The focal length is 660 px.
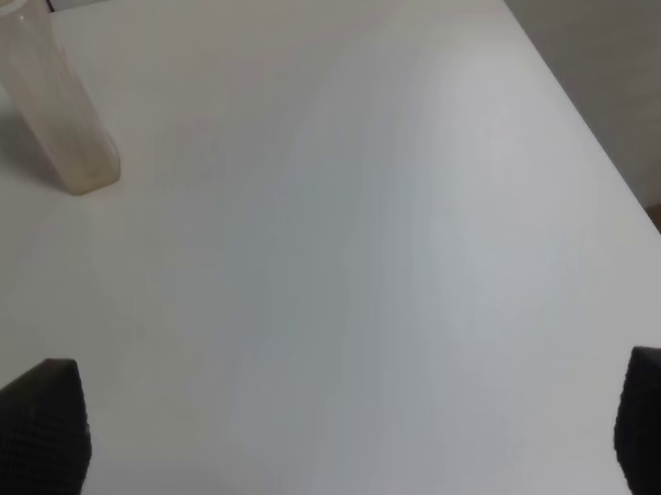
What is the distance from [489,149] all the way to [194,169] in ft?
0.71

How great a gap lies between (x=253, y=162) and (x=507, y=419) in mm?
257

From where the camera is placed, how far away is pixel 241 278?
1.383 feet

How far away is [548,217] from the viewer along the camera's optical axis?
0.43 meters

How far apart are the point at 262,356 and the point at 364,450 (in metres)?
0.08

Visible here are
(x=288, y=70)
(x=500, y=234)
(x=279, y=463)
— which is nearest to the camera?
(x=279, y=463)

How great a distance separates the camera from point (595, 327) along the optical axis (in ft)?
1.24

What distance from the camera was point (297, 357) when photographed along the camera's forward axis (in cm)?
38.1

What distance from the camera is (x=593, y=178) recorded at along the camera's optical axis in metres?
0.45

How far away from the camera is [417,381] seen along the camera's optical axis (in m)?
0.36

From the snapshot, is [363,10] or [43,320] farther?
[363,10]

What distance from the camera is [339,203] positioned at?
455 millimetres

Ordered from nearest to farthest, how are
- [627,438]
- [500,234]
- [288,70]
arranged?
[627,438] < [500,234] < [288,70]

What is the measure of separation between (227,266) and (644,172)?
925 mm

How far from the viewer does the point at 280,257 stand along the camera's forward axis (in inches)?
16.91

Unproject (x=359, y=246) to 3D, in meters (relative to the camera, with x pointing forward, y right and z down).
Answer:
(0.430, 0.019, -0.001)

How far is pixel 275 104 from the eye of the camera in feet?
1.74

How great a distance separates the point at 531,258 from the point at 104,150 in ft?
0.99

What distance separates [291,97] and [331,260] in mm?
171

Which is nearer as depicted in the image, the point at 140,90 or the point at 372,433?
the point at 372,433

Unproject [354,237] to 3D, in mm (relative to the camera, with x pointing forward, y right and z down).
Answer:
(435, 16, -7)

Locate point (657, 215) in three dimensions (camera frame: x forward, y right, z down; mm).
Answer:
(1309, 643, -62)

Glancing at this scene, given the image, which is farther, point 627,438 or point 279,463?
point 279,463
